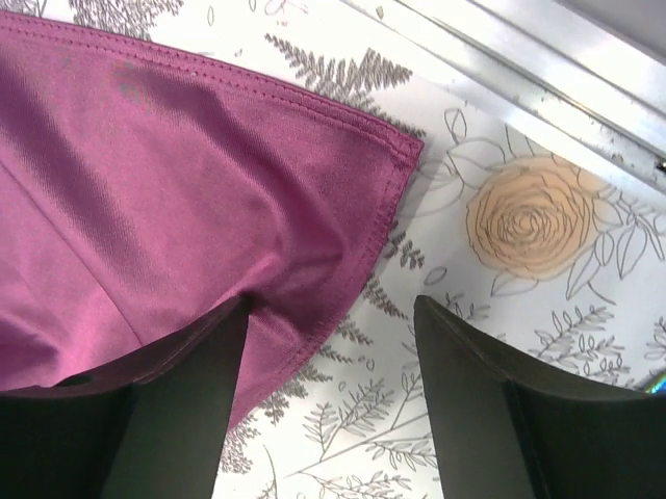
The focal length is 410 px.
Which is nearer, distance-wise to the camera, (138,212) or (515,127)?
(515,127)

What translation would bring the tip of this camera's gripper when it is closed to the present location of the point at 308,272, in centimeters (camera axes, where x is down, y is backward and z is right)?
(-1.2, -0.1, -0.8)

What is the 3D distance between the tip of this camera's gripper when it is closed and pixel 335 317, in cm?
1.1

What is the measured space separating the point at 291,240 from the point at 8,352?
157 mm

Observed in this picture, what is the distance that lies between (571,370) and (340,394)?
0.294 ft

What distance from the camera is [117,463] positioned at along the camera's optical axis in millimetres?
63

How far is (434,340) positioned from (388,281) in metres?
0.038

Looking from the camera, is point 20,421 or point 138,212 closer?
point 20,421

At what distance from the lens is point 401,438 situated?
174 mm

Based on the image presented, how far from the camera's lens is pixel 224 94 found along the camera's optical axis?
14.3 cm

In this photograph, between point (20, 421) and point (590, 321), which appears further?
point (590, 321)

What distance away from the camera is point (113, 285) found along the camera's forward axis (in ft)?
0.552

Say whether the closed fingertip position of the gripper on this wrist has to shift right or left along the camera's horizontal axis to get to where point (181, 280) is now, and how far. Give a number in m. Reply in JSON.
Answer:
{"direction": "left", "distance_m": 0.060}

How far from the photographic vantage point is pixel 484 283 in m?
0.145

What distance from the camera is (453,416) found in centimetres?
10.1

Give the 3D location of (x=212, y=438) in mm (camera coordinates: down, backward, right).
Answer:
(50, -109, -32)

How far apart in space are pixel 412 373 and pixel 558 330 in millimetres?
56

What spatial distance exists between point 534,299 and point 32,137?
20.0cm

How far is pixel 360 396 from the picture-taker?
172 mm

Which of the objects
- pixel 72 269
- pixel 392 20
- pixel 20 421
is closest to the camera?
pixel 20 421

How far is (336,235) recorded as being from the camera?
5.66 inches

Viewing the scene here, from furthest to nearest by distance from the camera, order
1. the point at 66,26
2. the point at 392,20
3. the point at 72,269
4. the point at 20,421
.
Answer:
1. the point at 72,269
2. the point at 66,26
3. the point at 392,20
4. the point at 20,421

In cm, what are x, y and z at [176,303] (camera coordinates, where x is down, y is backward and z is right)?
(2.0, -16.7, -6.4)

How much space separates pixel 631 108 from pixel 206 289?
0.512 feet

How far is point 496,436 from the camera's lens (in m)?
0.074

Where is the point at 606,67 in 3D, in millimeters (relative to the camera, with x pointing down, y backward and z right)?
(-54, -117, 79)

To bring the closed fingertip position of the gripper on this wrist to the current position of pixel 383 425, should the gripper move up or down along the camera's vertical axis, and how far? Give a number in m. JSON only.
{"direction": "down", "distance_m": 0.054}
